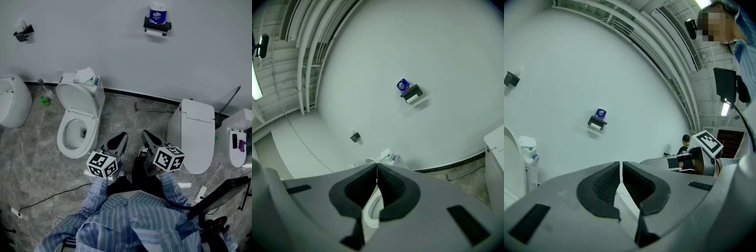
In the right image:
Question: The holder at (597, 122) from point (636, 79), distance? Measure in metres. Answer in a sentence.
Answer: The estimated distance from point (636, 79) to the holder at (597, 122) is 0.874 m.

Question: Which of point (595, 65) and point (679, 89) is at the greater distance from the camera? Answer in a sentence.
Answer: Checking point (595, 65) against point (679, 89), the farther from the camera turns out to be point (679, 89).

Question: Is the holder at (597, 122) or is point (686, 106) the farther one from the camera? Answer in a sentence.
Answer: Seen from the camera, of the holder at (597, 122) and point (686, 106) the further one is point (686, 106).

Question: Measure how far point (595, 65) and point (679, 89) are from each other. Measure in metres. Answer in a sentence.
Answer: The segment joining point (595, 65) and point (679, 89) has a length of 1.895 m.

Question: Tell me the distance between point (686, 106) and point (642, 150). Measure in metres. Answer in a sentence.
Answer: Going straight from point (686, 106) to point (642, 150) covers 2.045 m.

